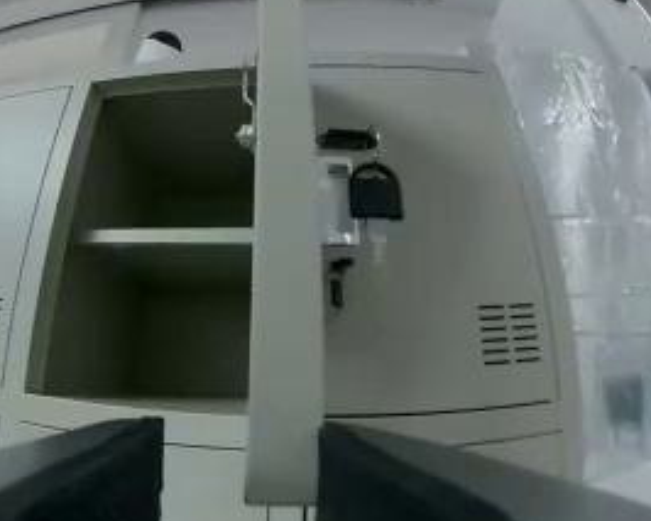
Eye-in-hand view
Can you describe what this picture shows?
A wide-angle view of a light grey metal cabinet with one door swung open, revealing empty shelves inside, while keys hang from the lock area and two dark gripper fingers reach in from the bottom.
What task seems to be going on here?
Opening or closing a cabinet door
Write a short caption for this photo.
An open metal locker door in front of a robot's gripper.
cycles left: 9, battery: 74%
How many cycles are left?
9 cycles
is the camera less than 0.05 m away from the door near 280,106
(Y/N)
N
how far between the point at 84,33 and the door near 280,106
Round it. Reply in plain English.
They're about 1.48 m apart.
the depth at the point at 304,192? Round it. Reply in plain English.
It's roughly 0.12 m from the lens.
